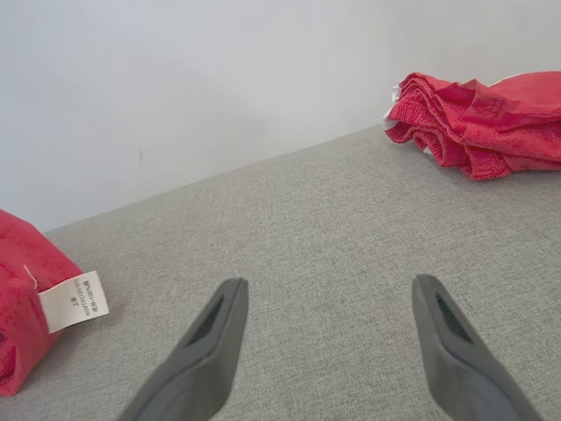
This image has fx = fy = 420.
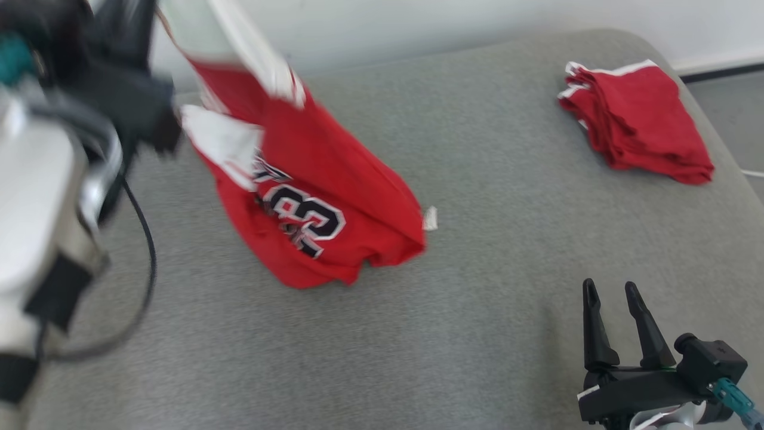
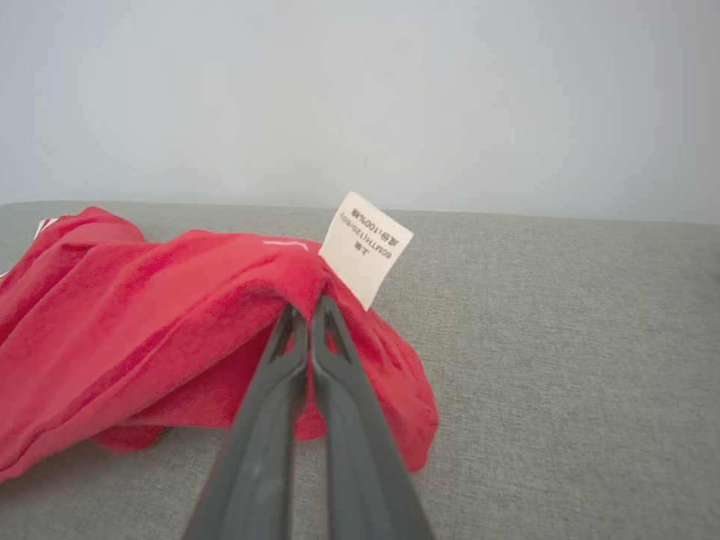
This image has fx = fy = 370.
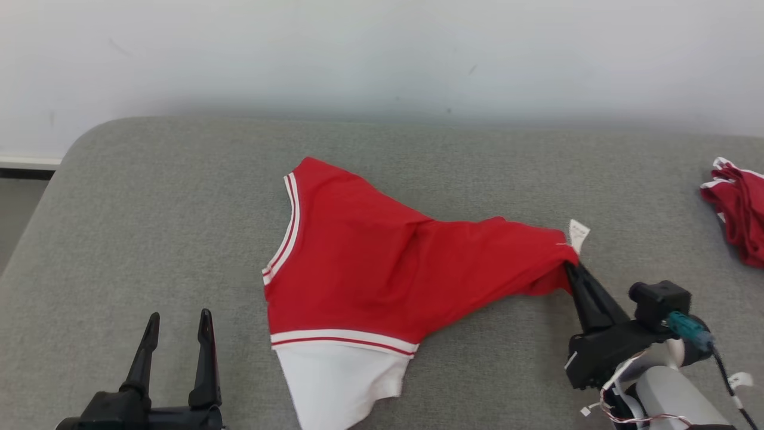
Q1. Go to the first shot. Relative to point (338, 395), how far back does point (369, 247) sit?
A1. Point (369, 247) is farther from the camera than point (338, 395) by 3.1 in.

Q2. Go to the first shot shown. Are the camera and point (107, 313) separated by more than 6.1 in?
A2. Yes.

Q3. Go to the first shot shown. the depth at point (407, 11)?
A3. Measured from the camera, point (407, 11) is 22.0 in away.

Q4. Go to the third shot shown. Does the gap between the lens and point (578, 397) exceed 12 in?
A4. No.

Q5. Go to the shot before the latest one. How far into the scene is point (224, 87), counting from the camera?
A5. The distance between the camera and point (224, 87) comes out to 19.4 in.

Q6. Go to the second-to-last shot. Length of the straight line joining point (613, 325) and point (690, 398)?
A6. The distance separating point (613, 325) and point (690, 398) is roughly 2.0 in.

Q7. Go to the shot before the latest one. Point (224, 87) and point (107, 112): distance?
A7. A straight line from point (224, 87) to point (107, 112) would be 8.4 in long.

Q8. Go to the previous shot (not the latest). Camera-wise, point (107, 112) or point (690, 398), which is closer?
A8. Looking at point (107, 112) and point (690, 398), what sits nearer the lens is point (690, 398).

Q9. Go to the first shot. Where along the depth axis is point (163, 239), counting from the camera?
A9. Point (163, 239) lies at roughly 13.2 in from the camera.

